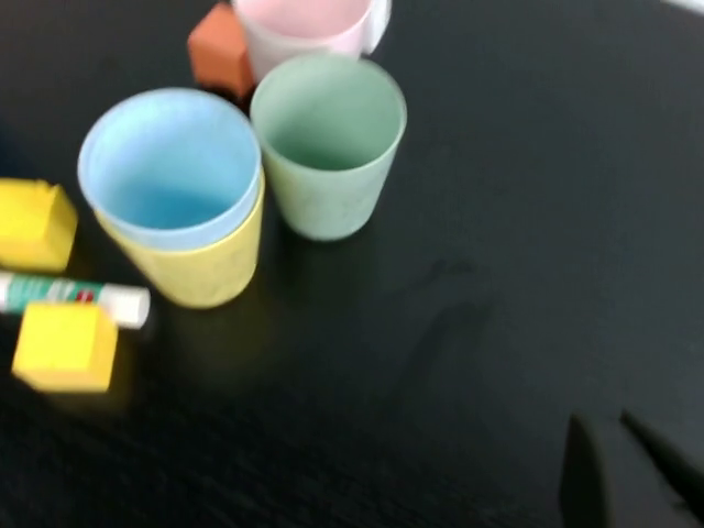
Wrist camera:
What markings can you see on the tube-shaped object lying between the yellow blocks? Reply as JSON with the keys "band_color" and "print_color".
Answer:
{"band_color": "teal green", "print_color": ["red", "white"]}
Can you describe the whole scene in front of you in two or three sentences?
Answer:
Several pastel cups stand on a dark surface toward the upper left, including a blue one nested in a yellow one, a green one and a pink one. Around them are an orange-red block, two yellow blocks and a white tube with a teal printed band. The right side of the surface is mostly empty, with dark gripper fingers showing at the lower right corner.
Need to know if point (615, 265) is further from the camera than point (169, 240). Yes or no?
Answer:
yes
